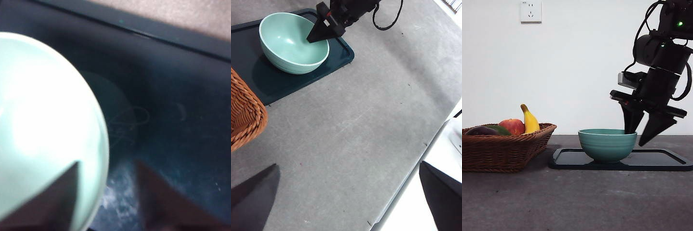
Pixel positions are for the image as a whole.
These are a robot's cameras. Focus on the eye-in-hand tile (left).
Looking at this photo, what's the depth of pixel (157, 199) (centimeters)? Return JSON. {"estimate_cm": 8.1}
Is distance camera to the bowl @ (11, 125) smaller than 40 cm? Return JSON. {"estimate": true}
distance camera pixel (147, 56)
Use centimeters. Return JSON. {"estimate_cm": 15.0}
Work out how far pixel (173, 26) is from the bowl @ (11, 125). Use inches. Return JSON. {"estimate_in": 5.2}
